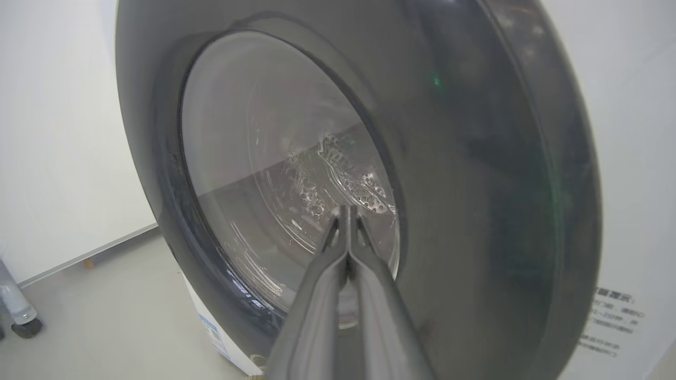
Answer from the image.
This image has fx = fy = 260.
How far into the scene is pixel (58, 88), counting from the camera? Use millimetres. About 666 mm.
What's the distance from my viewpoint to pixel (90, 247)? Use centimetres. Estimated at 80 cm.
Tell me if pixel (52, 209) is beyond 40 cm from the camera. yep
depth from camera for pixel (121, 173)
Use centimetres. The camera is 78 cm from pixel (121, 173).
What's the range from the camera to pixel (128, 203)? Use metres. Depth: 0.81 m.
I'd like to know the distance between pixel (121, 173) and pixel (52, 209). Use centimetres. 21 cm
